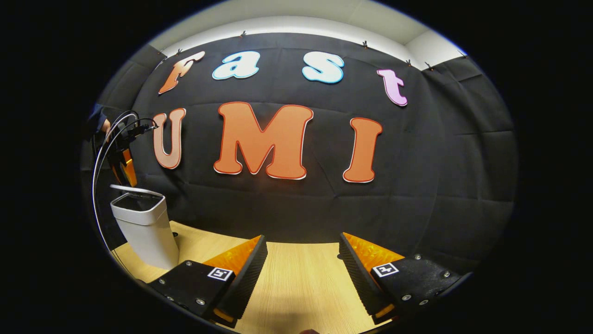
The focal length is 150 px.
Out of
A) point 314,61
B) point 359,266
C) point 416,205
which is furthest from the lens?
point 416,205

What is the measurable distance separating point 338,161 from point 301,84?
38.3 cm

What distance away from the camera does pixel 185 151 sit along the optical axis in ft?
1.650

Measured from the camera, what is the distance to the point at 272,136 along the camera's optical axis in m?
0.511

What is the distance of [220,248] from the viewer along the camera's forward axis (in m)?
0.489

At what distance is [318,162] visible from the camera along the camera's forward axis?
54.5 centimetres

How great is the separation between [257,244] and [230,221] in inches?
21.38

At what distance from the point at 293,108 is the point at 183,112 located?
49.2cm

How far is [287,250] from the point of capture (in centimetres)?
56.4

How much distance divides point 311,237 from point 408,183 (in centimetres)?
56.3

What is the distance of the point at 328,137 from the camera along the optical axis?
1.759 feet

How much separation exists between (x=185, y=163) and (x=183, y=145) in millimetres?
87

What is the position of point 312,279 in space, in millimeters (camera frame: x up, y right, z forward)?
(-418, 56, 379)

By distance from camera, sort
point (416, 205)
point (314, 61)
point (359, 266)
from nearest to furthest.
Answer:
point (359, 266) → point (314, 61) → point (416, 205)

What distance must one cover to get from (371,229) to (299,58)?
976 mm

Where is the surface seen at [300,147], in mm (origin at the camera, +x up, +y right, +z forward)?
(94, 14, 527)

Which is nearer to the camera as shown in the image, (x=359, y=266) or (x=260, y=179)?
(x=359, y=266)

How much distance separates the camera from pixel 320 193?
0.564 metres

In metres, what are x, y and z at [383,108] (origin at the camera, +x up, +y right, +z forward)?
(0.324, 0.399, 0.540)

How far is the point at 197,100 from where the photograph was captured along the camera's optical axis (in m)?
0.476

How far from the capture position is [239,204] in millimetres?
554

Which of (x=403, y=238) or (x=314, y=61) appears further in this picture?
(x=403, y=238)

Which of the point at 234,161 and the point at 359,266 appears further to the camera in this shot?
the point at 234,161
